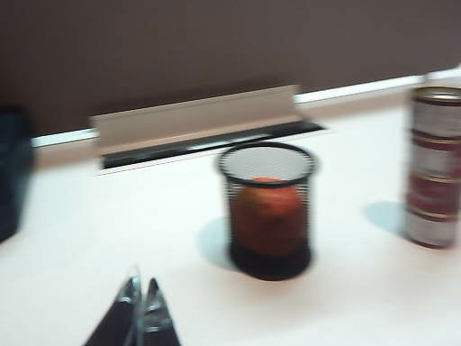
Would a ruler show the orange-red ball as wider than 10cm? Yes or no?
no

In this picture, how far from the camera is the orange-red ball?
35.0cm

